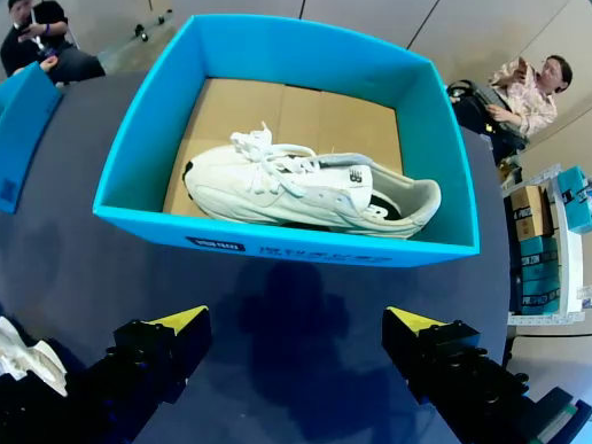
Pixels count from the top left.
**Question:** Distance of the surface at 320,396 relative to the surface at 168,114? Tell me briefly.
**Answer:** approx 42.4 centimeters

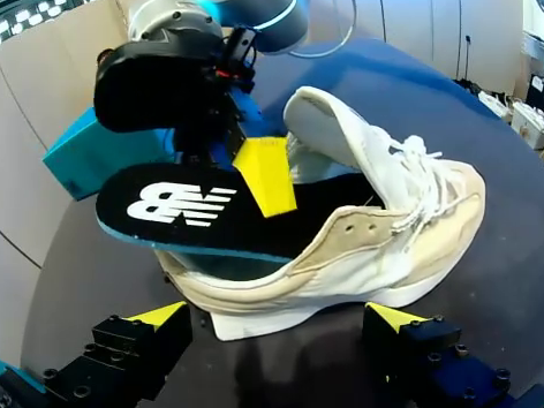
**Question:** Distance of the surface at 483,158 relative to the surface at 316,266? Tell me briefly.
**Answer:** approx 32.0 centimeters

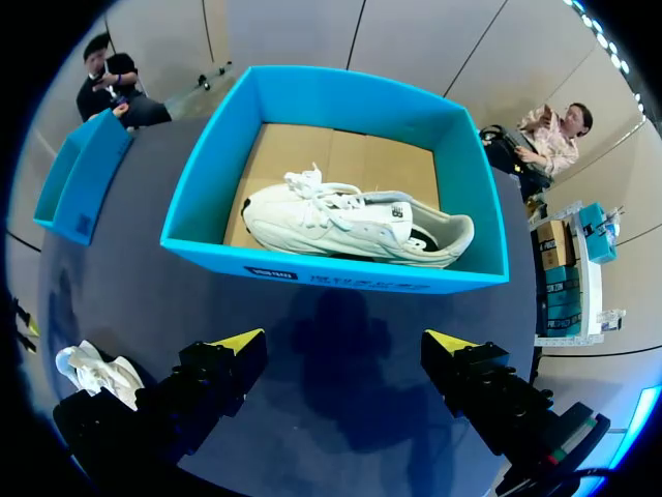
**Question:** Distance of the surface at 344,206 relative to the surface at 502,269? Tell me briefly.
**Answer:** approx 20.2 centimeters

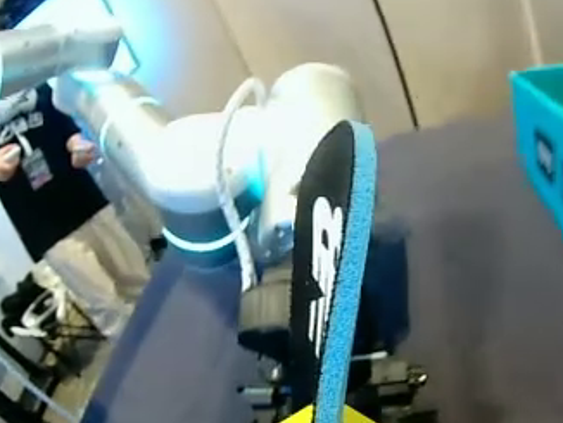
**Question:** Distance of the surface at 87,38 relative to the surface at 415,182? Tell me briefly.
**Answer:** approx 54.9 centimeters

